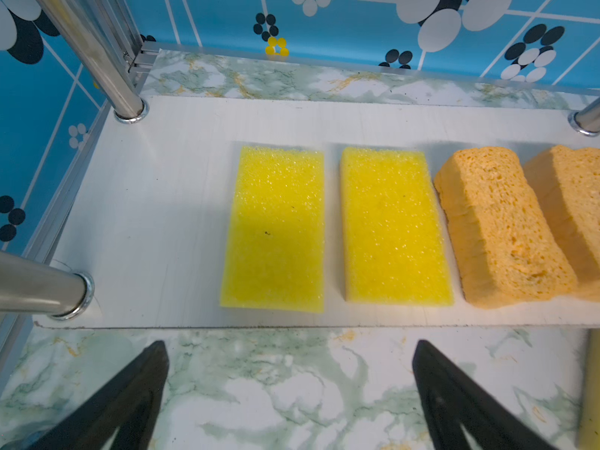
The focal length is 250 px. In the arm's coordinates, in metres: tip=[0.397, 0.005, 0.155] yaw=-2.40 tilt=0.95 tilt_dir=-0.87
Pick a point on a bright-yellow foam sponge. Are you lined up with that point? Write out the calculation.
Bright-yellow foam sponge: at (274, 250)
Going straight down, the gripper lands at: (279, 352)
Gap right in the picture ≈ -0.005 m
Gap up in the picture ≈ 0.057 m
Picture right, in the arm's axes = (cos(yaw), sin(yaw)) = (cos(-2.40), sin(-2.40)) = (-0.737, -0.675)
Picture up, in the arm's axes = (-sin(yaw), cos(yaw)) = (0.675, -0.737)
Move = gap right × picture right + gap up × picture up = -0.005 × (-0.737, -0.675) + 0.057 × (0.675, -0.737) = (0.042, -0.039) m
Target = tip + move = (0.397, 0.005) + (0.042, -0.039) = (0.439, -0.034) m
Length of the move = √(0.042² + (-0.039)²) = 0.057 m
Lined up (within 0.02 m)? 0.057 ≥ 0.02, so no
